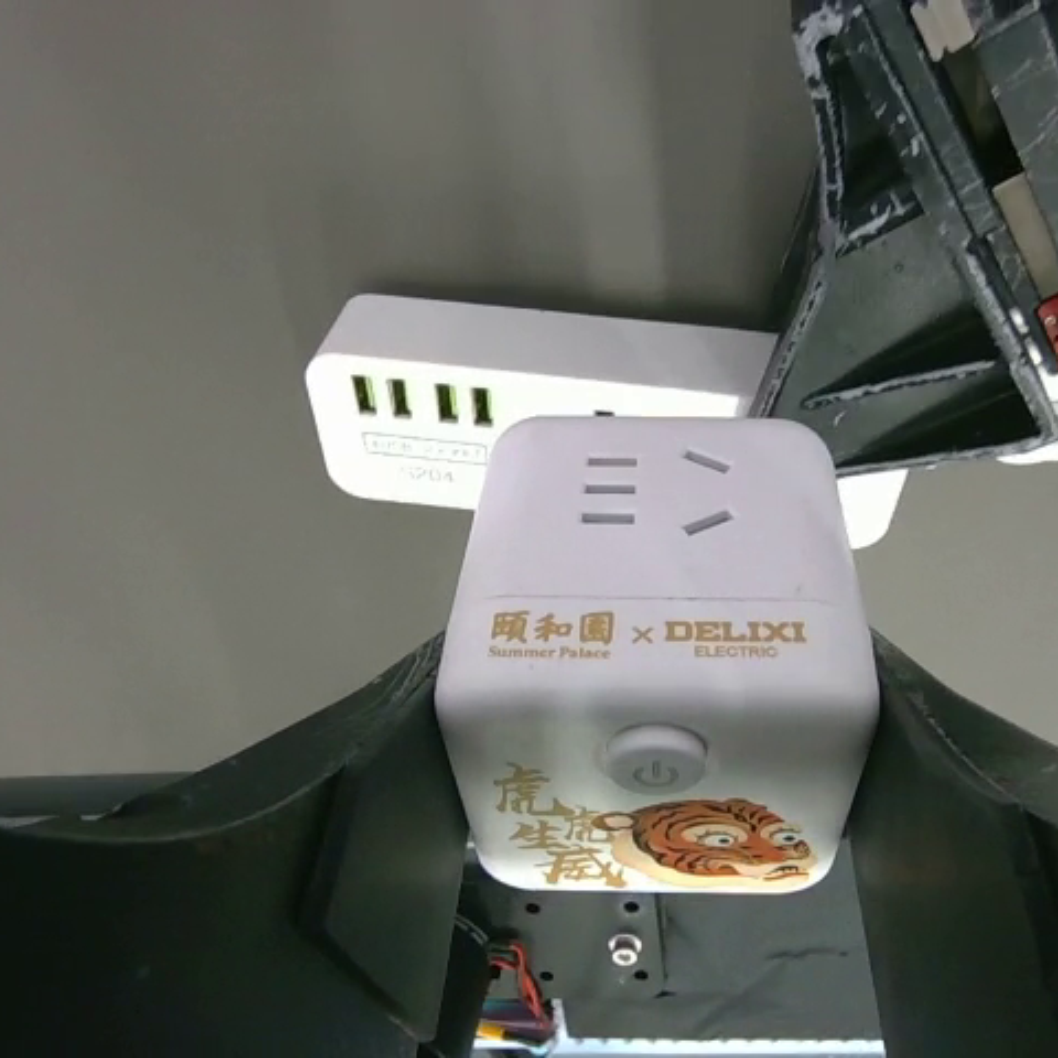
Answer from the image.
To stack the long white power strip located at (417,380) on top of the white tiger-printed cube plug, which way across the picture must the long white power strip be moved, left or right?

right

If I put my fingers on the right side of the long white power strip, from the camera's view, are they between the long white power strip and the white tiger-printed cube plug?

yes

